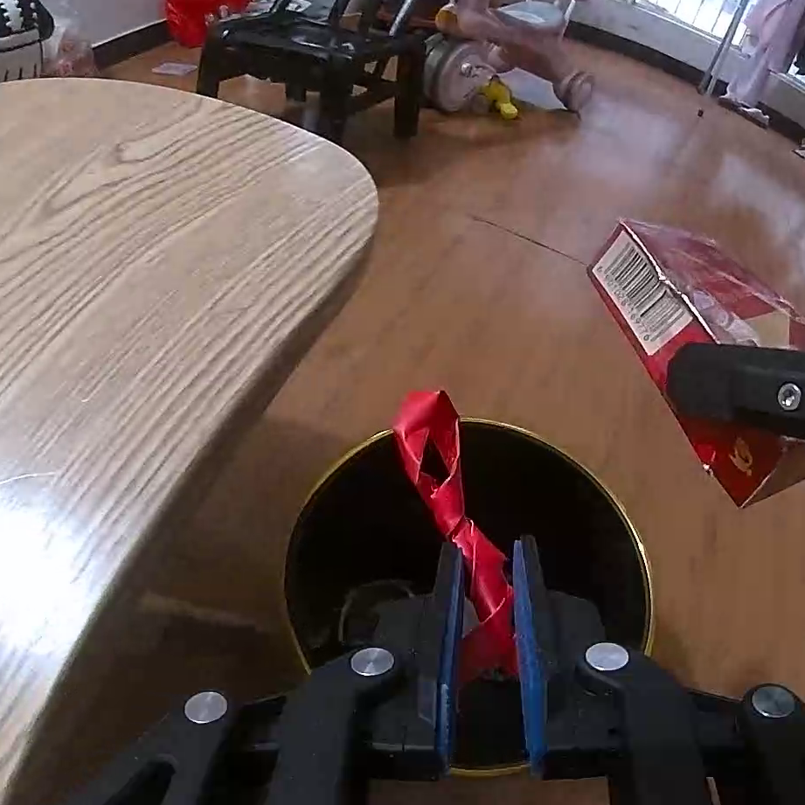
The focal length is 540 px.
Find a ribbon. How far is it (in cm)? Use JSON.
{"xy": [427, 419], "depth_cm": 13.2}
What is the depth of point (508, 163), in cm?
117.4
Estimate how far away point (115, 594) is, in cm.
10.3
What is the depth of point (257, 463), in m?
0.602
